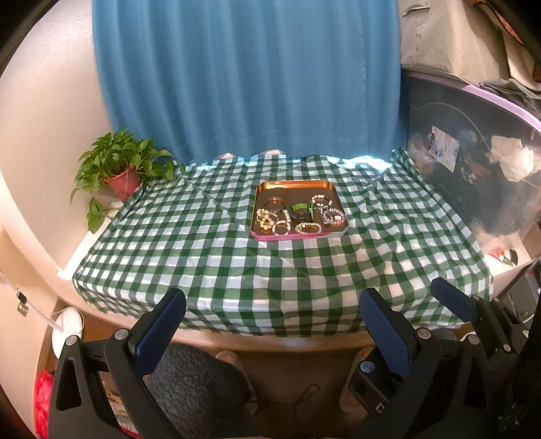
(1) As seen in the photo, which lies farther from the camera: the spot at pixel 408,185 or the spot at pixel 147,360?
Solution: The spot at pixel 408,185.
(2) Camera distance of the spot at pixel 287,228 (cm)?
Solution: ~53.3 cm.
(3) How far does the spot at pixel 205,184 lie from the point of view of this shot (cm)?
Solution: ~73.8 cm.
